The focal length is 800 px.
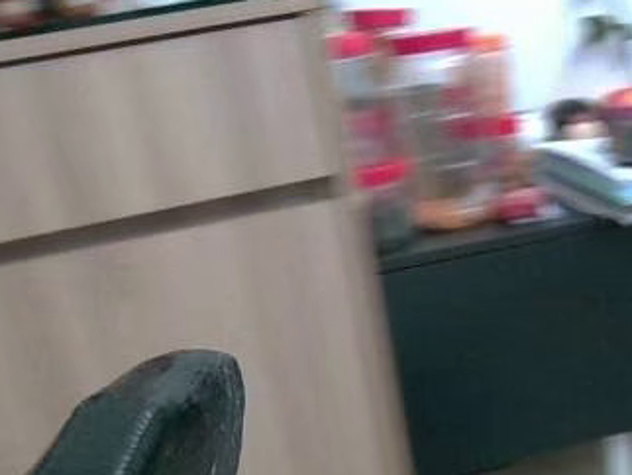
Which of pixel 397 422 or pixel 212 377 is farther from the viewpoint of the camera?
pixel 397 422

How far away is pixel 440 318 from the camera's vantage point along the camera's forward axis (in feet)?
3.212

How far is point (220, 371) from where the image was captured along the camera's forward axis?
96 millimetres

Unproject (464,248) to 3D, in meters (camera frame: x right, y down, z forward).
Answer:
(0.181, 0.013, 0.964)

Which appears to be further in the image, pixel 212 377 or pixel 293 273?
pixel 293 273

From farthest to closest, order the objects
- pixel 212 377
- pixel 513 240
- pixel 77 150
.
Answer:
pixel 513 240, pixel 77 150, pixel 212 377

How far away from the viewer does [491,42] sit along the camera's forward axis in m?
1.129

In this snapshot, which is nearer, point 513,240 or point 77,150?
point 77,150

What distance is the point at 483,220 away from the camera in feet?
3.395

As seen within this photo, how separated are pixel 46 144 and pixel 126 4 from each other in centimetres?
32.7

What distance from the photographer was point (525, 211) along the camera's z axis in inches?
39.96

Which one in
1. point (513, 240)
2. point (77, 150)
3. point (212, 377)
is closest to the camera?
point (212, 377)

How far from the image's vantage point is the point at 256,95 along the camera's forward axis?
29.54 inches

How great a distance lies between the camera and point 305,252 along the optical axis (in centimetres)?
79.6

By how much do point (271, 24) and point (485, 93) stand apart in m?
0.418

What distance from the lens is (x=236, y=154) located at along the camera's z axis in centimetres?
76.1

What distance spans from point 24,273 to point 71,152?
12.1 centimetres

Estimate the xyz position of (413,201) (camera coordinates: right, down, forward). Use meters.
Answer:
(0.126, -0.047, 1.030)

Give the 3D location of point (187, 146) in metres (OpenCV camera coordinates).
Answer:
(-0.114, -0.081, 0.752)

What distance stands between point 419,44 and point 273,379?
1.500 feet

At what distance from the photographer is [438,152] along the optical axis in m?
1.044

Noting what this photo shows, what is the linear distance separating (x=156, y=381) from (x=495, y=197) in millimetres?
1001

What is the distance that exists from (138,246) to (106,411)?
2.317 feet
